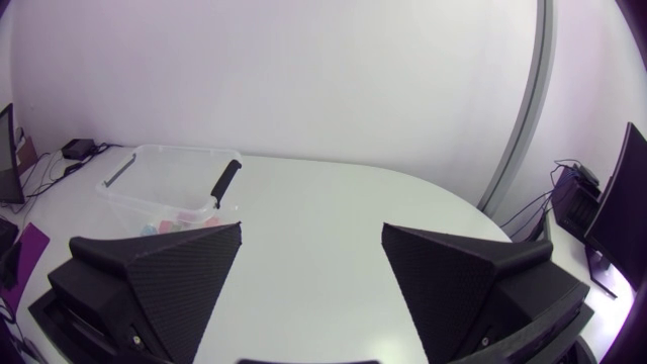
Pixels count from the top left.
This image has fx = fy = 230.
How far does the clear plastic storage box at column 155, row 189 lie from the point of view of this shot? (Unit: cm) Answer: 49.2 cm
